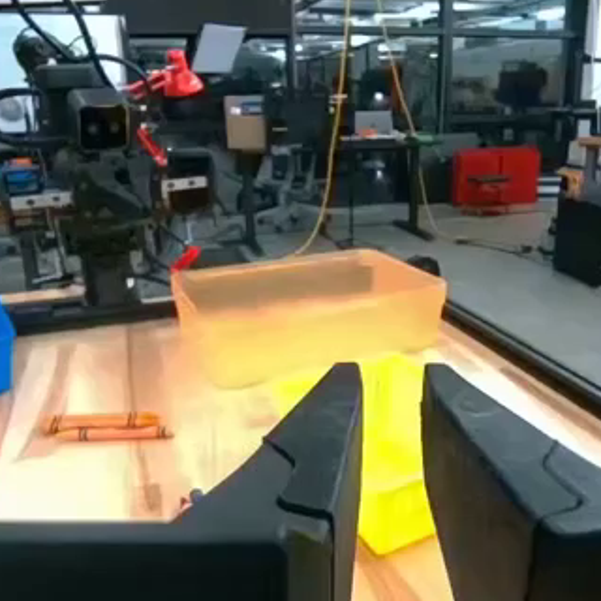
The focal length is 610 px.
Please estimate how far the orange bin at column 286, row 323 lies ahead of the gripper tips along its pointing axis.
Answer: 41.4 centimetres.
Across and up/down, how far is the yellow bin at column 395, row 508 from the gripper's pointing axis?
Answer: 1.8 centimetres to the right and 16.9 centimetres down.
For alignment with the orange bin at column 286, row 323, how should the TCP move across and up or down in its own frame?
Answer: 6.2 centimetres to the left and 16.2 centimetres down.
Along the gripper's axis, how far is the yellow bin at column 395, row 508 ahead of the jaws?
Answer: 17.6 centimetres.
